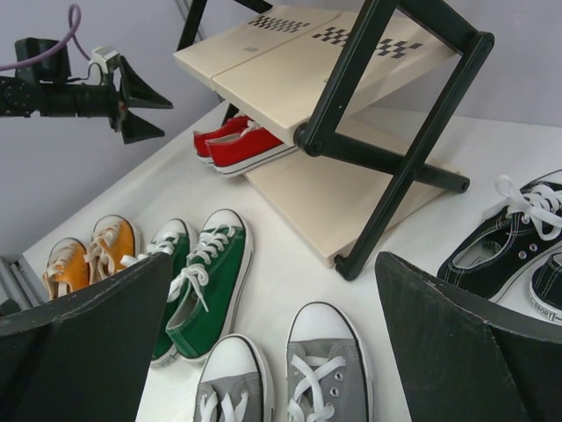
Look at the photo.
[request] For a viewer looking at a mirror reflection of this photo, which item sits on the right-hand side, the green shoe near <207, 286> or the grey shoe near <328, 362>?
[reply] The green shoe.
[request] If a crop box centered on the green shoe near <207, 286> were slid until it was centered on the grey shoe near <328, 362>, would it slide right or left?
[reply] Right.
